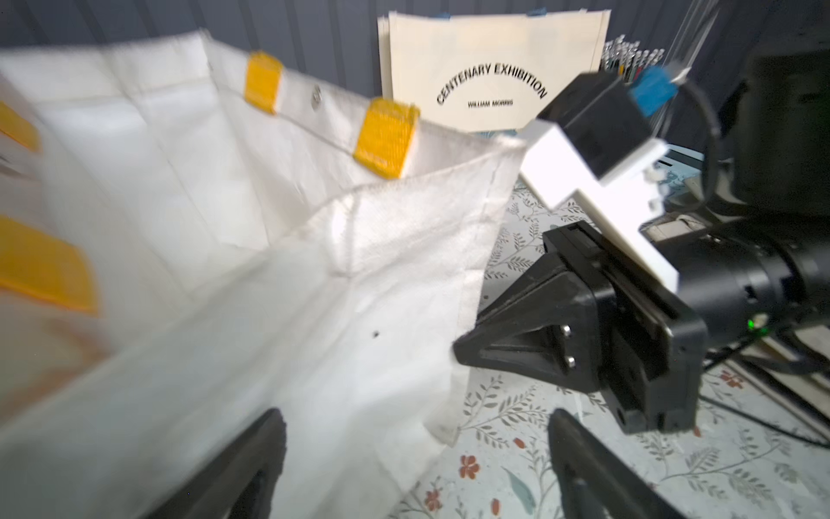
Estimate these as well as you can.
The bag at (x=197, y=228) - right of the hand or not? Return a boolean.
false
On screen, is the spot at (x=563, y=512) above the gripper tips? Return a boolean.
false
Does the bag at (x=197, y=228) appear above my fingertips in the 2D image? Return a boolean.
true
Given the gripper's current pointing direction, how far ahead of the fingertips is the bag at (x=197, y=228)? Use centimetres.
16.9
